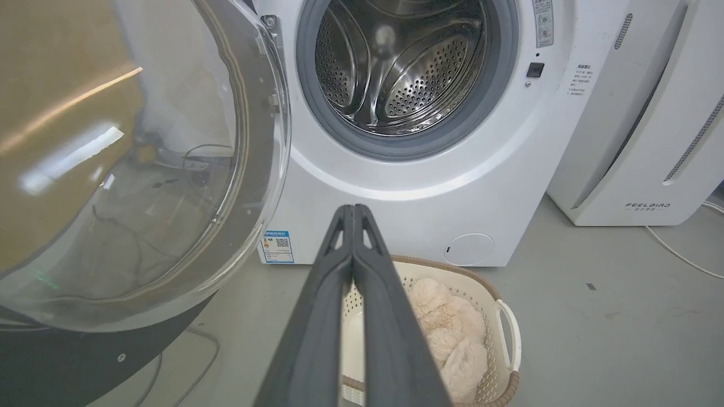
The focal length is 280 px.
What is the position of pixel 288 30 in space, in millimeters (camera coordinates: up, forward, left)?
(250, 407, 107)

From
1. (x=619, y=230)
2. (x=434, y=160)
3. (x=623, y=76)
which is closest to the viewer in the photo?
(x=434, y=160)

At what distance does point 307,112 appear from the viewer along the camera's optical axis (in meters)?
0.477

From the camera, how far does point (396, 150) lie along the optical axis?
522 millimetres

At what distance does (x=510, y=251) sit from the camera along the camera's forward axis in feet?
2.138

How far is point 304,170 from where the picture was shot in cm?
52.3

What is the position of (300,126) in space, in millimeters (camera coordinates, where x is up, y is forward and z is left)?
(126, 492, 107)

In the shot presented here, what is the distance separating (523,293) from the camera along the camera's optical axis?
0.659 metres

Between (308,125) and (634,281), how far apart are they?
2.959 ft

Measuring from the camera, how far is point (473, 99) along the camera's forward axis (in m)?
0.479

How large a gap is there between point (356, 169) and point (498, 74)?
0.292 meters

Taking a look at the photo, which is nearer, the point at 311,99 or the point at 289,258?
the point at 311,99

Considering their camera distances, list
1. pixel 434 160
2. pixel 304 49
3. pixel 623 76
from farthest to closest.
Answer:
pixel 623 76 → pixel 434 160 → pixel 304 49

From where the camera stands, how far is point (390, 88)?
809 mm

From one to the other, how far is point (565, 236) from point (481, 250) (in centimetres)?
37.6

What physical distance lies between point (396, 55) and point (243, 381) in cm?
84.8

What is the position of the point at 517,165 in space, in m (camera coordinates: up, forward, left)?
(0.058, 0.511, -0.297)

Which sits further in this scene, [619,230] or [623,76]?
[619,230]

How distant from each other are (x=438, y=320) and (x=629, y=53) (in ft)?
2.569

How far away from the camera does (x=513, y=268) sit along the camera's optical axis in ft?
2.365

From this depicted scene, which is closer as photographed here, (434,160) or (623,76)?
(434,160)

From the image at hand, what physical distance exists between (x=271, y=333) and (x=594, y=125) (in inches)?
39.30

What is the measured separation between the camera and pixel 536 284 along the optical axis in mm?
681
